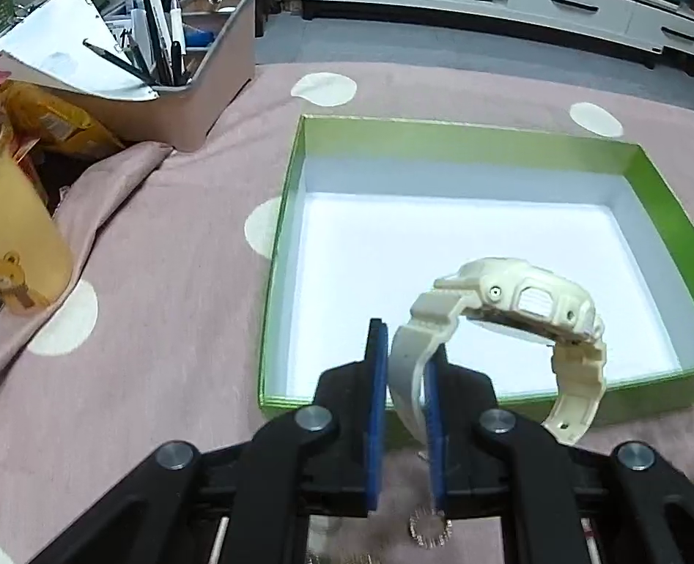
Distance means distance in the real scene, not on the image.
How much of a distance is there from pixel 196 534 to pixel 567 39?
2.136 meters

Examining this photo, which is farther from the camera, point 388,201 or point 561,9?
point 561,9

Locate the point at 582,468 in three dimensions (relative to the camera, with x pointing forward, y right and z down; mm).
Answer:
(67, 40, 35)

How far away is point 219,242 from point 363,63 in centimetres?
30.4

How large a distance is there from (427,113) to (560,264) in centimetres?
21.7

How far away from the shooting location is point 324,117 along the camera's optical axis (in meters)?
0.296

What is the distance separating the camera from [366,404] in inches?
3.35

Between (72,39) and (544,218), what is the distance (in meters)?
0.465

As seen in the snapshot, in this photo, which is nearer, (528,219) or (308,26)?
(528,219)

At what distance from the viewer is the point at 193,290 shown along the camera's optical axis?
29.5cm

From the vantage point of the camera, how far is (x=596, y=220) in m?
0.343

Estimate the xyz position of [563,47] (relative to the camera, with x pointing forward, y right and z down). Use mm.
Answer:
(1641, 958, -1034)

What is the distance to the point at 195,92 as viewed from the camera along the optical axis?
1.143 feet

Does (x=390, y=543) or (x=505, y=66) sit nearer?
(x=390, y=543)

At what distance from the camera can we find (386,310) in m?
0.288

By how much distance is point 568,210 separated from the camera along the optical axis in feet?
1.143

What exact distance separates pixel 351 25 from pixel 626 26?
1.242m

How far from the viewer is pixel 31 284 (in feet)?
0.843

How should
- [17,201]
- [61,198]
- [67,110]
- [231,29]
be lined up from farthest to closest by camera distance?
[231,29] → [61,198] → [67,110] → [17,201]

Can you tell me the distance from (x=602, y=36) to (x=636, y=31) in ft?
0.600

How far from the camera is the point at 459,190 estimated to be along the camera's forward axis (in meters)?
0.345

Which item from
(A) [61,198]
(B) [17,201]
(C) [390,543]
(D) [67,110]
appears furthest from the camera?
(A) [61,198]

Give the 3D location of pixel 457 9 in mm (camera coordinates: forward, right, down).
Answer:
(1534, 428, -1093)
